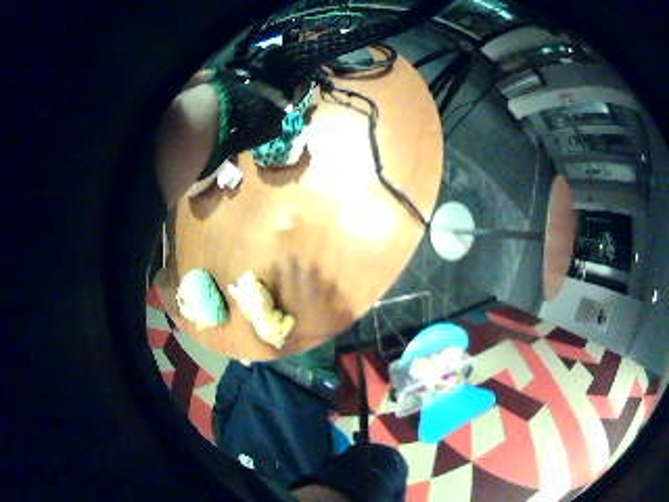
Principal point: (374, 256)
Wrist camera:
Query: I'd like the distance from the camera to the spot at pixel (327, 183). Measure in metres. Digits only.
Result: 0.232
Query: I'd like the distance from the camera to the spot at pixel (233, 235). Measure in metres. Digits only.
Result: 0.209
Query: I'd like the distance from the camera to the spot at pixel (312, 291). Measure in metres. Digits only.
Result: 0.236
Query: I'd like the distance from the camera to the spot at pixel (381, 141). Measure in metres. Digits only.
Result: 0.235
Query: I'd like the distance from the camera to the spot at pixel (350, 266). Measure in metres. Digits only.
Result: 0.246
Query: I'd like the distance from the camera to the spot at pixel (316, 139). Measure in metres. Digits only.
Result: 0.222
